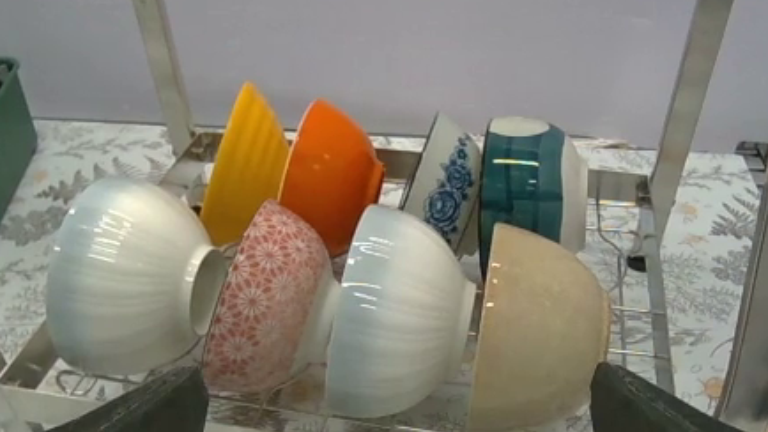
To line the gripper up with the white bowl at pixel (137, 275), it needs to move 5.4 inches to the left.
Laterally, the orange-yellow bowl at pixel (250, 162) lies away from the gripper tips by 3.9 inches to the left.
By my estimate, the orange-yellow bowl at pixel (250, 162) is 17.8 inches from the camera.
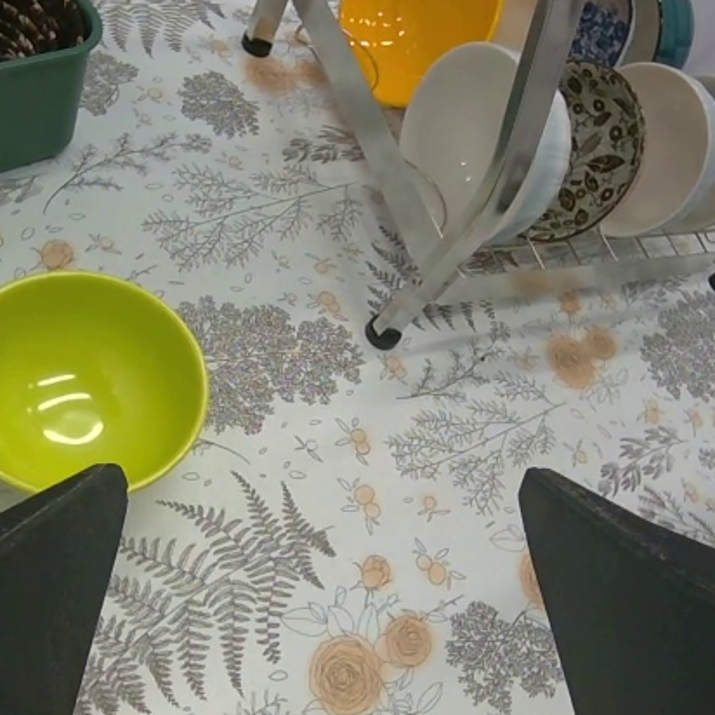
To line the gripper up with the white bowl at pixel (682, 155), it needs to move 9.2 inches to the right.
Laterally, the orange-yellow bowl at pixel (401, 21) lies away from the gripper tips by 2.0 inches to the right.
By my estimate, the white bowl at pixel (682, 155) is 17.6 inches from the camera.
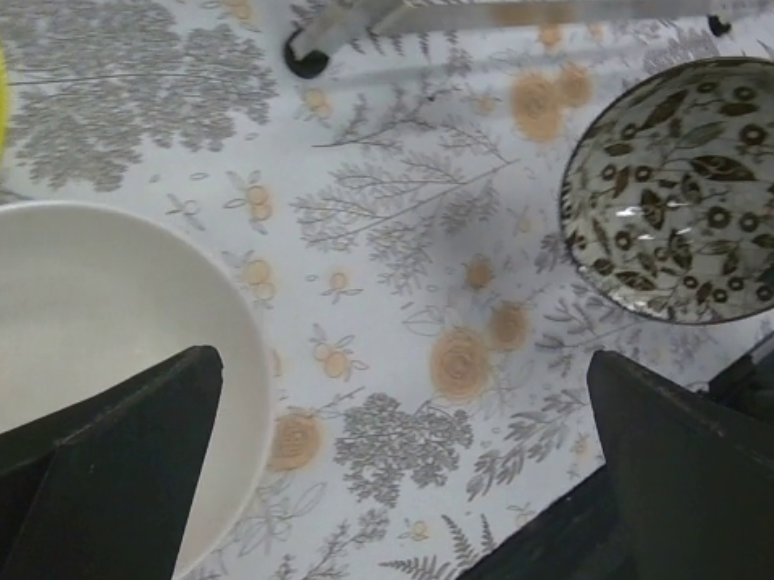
To line the gripper up with the white bowl at pixel (39, 302), it needs to move 5.6 inches to the left.
By my estimate, the white bowl at pixel (39, 302) is 9.6 inches from the camera.
